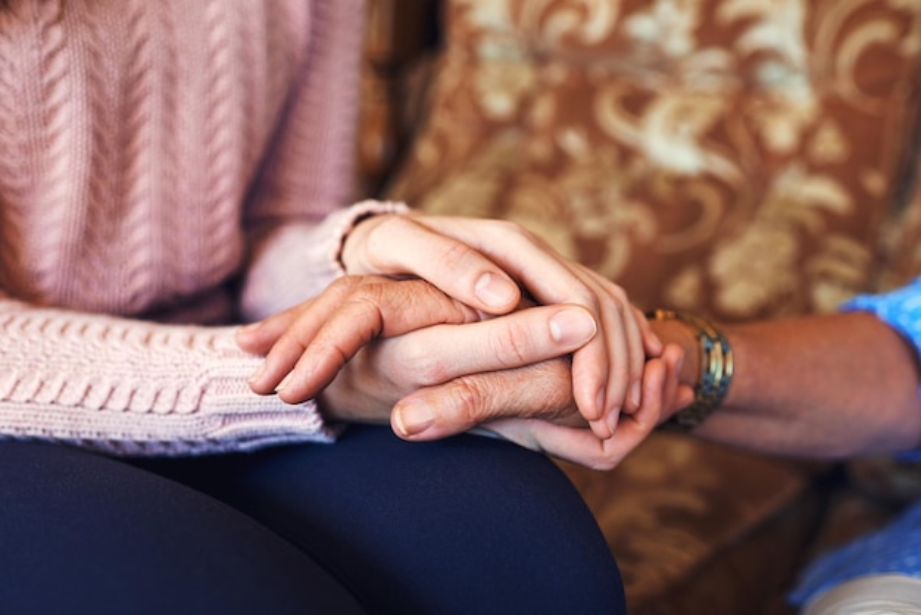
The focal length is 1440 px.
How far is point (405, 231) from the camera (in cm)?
66.7
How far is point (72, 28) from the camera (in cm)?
70.0
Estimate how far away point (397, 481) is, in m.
0.638
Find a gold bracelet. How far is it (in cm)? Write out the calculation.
Location: (708, 371)
Edge pixels: (701, 318), (702, 421)
Apparent size = √((702 − 701)² + (421 − 318)²) = 103 px
True size ≈ 5.2 cm
Distance from the camera = focal length × true size ÷ apparent size = 1440 × 5.2 ÷ 103 = 72.7 cm
